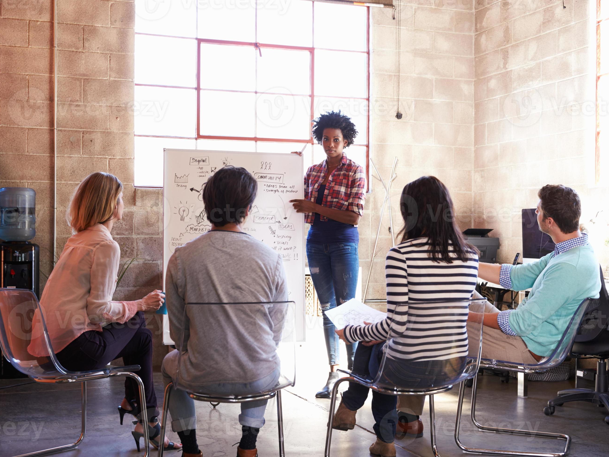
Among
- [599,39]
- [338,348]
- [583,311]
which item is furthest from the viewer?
[599,39]

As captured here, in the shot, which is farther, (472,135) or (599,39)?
(472,135)

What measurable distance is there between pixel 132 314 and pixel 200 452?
59 centimetres

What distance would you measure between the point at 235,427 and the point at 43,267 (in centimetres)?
220

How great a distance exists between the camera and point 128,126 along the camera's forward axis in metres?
4.45

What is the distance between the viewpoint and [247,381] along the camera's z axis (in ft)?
6.09

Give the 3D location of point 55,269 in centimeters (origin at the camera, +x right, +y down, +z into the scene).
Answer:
(-94, 15, 225)

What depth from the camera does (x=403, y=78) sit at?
16.7ft

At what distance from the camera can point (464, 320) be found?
1998 millimetres

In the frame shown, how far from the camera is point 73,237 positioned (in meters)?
2.29

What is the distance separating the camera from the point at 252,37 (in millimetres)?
4842

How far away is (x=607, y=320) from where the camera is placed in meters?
3.13

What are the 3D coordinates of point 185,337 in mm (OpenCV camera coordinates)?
(-380, 347, 1894)

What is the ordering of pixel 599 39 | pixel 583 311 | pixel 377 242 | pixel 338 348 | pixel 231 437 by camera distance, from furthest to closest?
pixel 377 242 → pixel 599 39 → pixel 338 348 → pixel 231 437 → pixel 583 311

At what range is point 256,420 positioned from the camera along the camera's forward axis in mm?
1988

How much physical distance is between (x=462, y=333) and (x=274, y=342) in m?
0.64

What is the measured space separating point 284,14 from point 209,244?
3544 mm

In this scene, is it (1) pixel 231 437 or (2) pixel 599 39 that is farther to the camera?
(2) pixel 599 39

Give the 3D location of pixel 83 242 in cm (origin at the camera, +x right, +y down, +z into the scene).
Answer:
(-83, 5, 224)

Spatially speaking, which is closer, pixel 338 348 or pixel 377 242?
pixel 338 348

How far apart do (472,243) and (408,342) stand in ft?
9.81

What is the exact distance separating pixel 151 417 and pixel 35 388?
1677 mm

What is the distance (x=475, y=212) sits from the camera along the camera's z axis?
5286 mm
